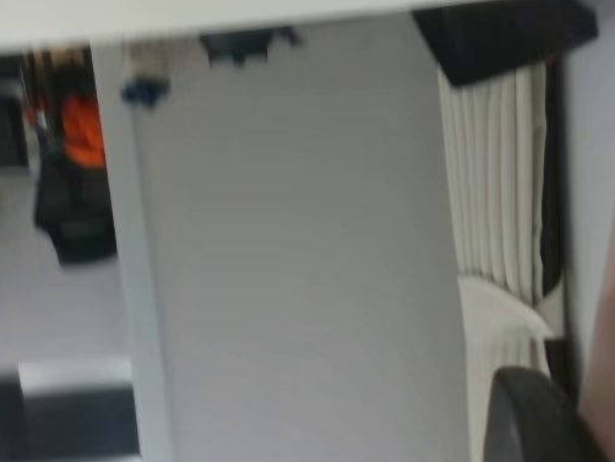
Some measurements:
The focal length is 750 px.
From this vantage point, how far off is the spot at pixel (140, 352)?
I'd say 148 cm.
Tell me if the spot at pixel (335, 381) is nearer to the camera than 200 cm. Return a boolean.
True
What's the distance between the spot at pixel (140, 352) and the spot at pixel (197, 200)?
33 cm
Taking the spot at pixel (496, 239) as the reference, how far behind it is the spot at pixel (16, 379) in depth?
The spot at pixel (16, 379) sits 304 cm further back.
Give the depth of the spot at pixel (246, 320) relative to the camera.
145 cm from the camera.
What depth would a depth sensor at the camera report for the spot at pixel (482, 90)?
Roughly 122 cm.
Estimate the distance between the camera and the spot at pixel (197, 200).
Roughly 143 cm from the viewpoint.
